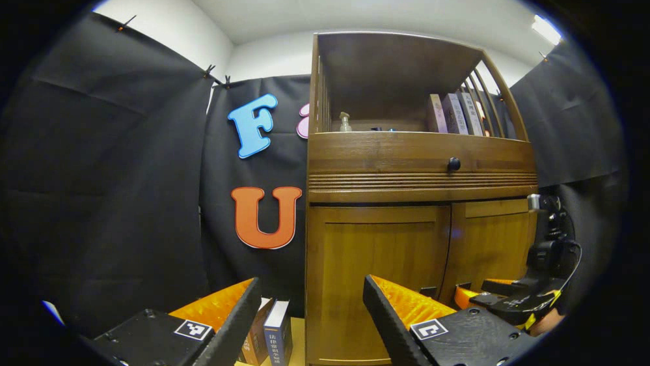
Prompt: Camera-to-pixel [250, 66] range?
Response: Roughly 1.360 meters.

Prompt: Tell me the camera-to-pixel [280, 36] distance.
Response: Roughly 1.394 meters.

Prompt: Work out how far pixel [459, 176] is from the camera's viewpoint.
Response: Roughly 0.330 meters.

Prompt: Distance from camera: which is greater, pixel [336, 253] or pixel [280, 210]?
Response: Pixel [280, 210].

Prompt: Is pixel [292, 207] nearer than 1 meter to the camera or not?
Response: Yep.

